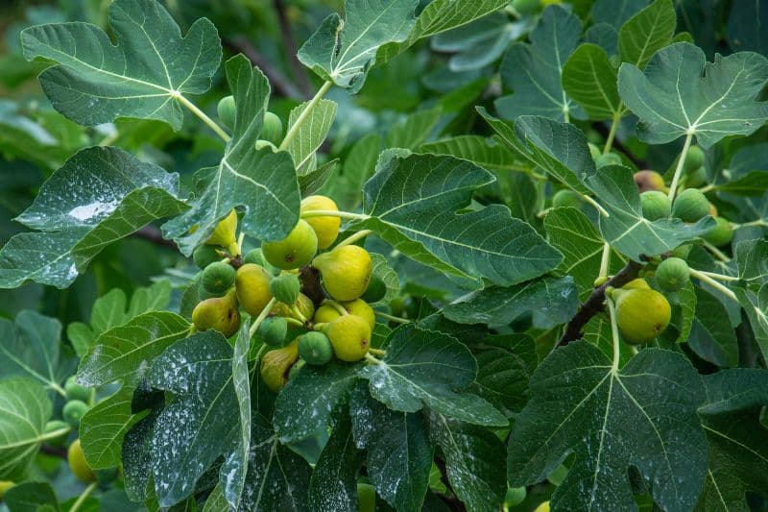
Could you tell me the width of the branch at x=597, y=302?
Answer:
1.5 cm
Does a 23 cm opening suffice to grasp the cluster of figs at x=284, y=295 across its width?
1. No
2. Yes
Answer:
2. Yes
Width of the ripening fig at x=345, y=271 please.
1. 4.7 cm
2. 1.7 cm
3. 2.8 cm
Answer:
1. 4.7 cm
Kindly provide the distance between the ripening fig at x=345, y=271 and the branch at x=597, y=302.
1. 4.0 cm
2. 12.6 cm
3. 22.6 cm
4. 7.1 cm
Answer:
3. 22.6 cm
